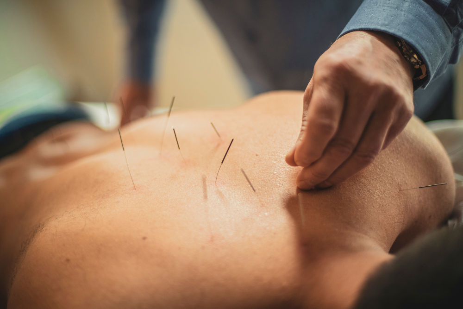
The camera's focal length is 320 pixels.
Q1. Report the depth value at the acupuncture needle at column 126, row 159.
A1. approximately 26.6 cm

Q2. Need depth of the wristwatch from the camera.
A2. approximately 20.8 cm

